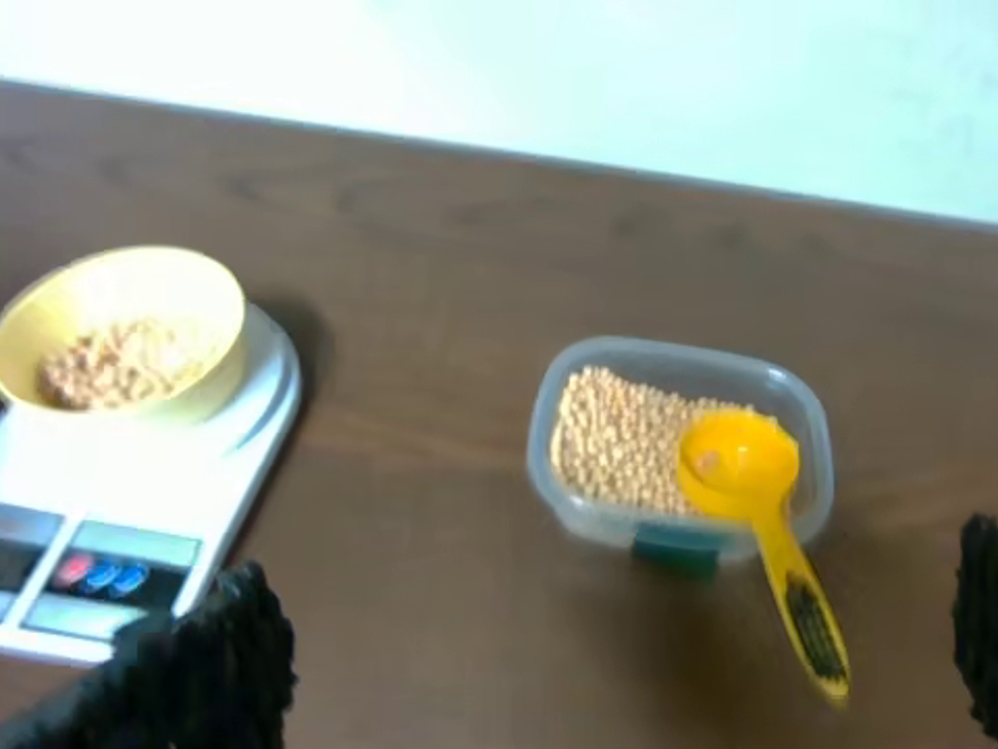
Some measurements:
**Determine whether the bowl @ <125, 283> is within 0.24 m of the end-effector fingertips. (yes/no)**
No

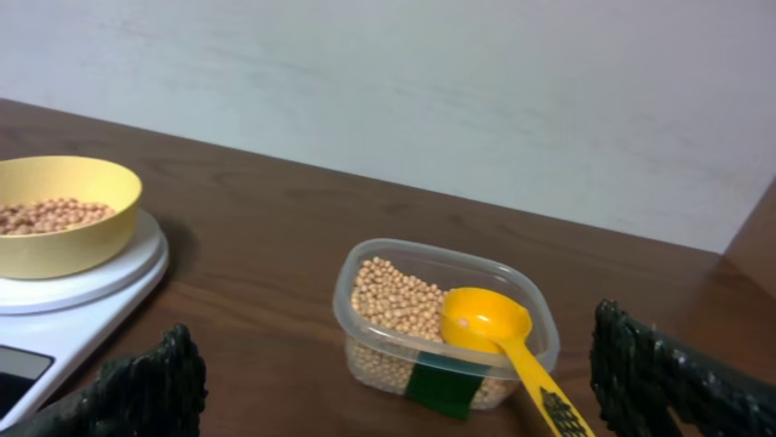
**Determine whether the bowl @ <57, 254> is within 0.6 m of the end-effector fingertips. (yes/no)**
Yes

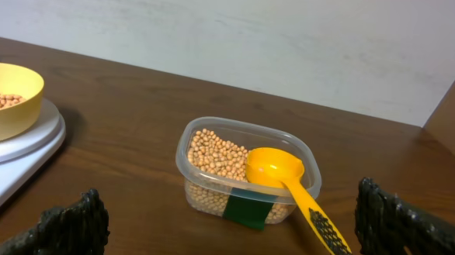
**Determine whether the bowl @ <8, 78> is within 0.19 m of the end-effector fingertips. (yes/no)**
No

